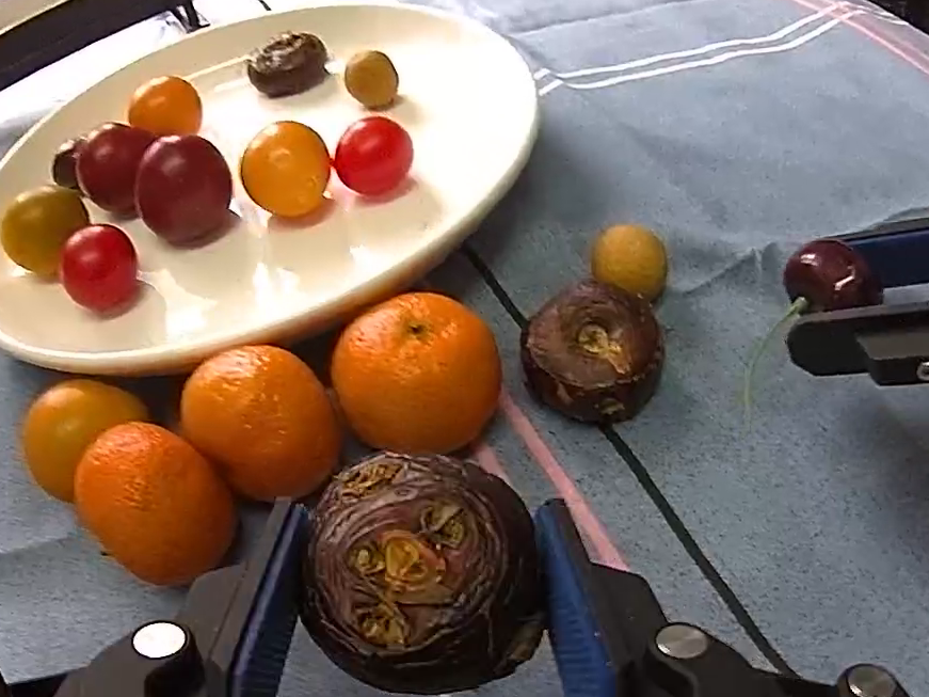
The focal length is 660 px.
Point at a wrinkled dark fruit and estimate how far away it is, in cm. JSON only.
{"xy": [425, 589], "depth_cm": 9.6}
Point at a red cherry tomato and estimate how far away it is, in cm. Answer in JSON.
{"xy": [371, 161], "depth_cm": 23.3}
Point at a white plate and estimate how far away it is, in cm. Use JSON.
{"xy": [270, 282], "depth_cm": 22.6}
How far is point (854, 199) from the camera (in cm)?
22.5
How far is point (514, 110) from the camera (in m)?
0.236
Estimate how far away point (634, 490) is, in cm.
16.5
